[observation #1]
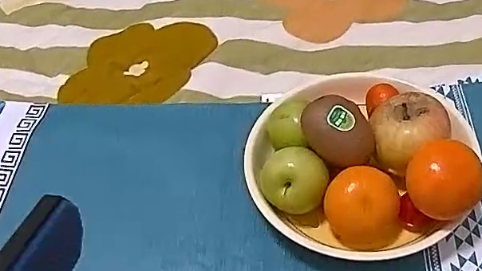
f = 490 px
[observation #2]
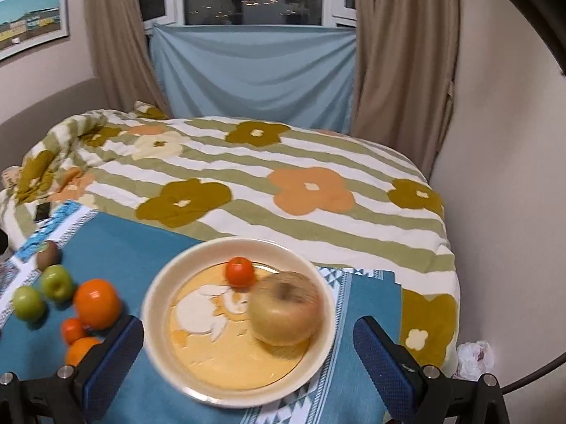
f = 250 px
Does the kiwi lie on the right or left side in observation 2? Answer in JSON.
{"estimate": "left"}
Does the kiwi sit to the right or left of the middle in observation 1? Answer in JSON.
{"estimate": "right"}
